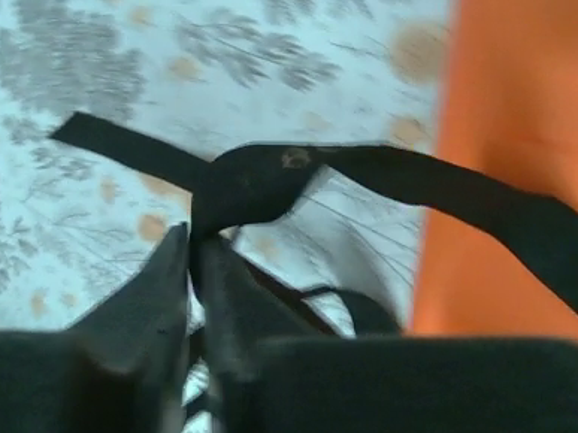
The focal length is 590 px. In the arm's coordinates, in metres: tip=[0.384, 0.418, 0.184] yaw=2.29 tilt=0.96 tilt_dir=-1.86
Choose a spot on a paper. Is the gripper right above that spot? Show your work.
Paper: pixel (556, 108)
Where the gripper would land: (409, 176)
Gap right in the image: about 0.067 m
Gap up in the image: about 0.033 m
Image right, in the arm's axes = (cos(yaw), sin(yaw)) = (cos(2.29), sin(2.29)) = (-0.659, 0.752)
Image up, in the arm's axes = (-sin(yaw), cos(yaw)) = (-0.752, -0.659)
Move = gap right * image right + gap up * image up = 0.067 * (-0.659, 0.752) + 0.033 * (-0.752, -0.659) = (-0.069, 0.029) m
Goal = tip + move = (0.384, 0.418) + (-0.069, 0.029) = (0.315, 0.447) m
Distance to move = sqrt((-0.069)^2 + 0.029^2) = 0.075 m
Lined up (within 0.02 m)? 0.075 >= 0.02, so no
